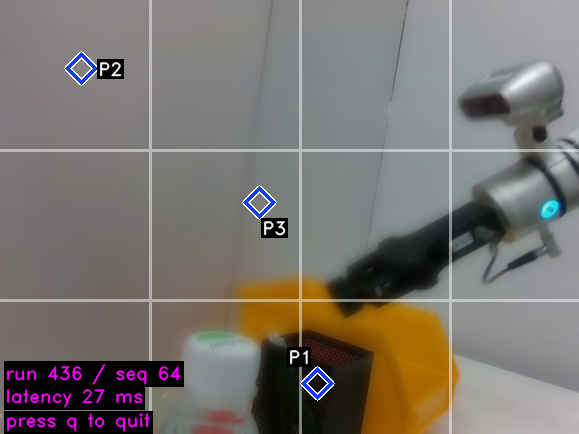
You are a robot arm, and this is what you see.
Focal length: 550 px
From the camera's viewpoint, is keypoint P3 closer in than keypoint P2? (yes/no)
no
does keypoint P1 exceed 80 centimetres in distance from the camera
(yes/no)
no
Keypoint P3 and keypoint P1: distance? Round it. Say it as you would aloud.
thirty-two centimetres
